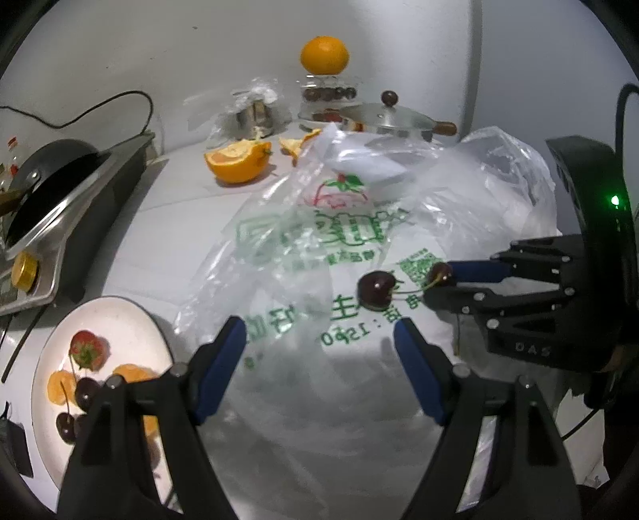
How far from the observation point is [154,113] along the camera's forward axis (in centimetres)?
40.0

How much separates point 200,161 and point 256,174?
7.39 inches

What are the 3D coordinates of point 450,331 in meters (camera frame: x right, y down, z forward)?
(0.099, 0.055, 0.157)

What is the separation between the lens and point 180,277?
0.202m

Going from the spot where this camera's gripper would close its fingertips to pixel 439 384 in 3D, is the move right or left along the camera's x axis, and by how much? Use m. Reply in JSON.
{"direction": "right", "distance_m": 0.039}

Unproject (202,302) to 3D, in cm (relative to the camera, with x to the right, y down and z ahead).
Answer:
(-8.1, 3.1, 15.6)

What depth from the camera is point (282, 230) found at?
0.196m

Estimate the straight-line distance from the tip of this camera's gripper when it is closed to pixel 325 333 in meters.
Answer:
0.037

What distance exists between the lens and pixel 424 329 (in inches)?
6.34

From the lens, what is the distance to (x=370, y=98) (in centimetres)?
56.1

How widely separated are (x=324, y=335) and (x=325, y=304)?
0.082 ft

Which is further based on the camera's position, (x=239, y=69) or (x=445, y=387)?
(x=239, y=69)

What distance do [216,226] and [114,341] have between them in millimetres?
162

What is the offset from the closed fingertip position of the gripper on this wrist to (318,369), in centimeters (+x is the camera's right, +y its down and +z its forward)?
(0.0, 3.6, 1.4)

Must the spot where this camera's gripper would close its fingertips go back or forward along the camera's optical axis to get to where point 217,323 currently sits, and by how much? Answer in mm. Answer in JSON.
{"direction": "forward", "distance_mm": 20}

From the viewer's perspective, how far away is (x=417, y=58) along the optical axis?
489mm

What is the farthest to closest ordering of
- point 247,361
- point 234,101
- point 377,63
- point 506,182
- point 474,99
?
point 474,99 > point 377,63 > point 234,101 > point 506,182 > point 247,361

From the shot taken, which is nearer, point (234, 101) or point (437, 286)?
point (437, 286)

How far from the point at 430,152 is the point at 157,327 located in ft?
0.792

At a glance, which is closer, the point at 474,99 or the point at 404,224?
the point at 404,224

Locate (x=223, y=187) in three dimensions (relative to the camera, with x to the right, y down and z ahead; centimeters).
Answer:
(-13.2, -9.8, 31.4)

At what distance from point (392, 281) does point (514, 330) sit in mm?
93

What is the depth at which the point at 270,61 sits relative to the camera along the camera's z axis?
419 millimetres

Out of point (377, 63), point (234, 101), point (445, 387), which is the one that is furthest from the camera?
point (377, 63)

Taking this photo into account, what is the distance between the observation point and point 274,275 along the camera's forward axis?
0.646ft

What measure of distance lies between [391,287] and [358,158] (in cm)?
10.2

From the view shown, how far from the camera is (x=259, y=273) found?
19.0cm
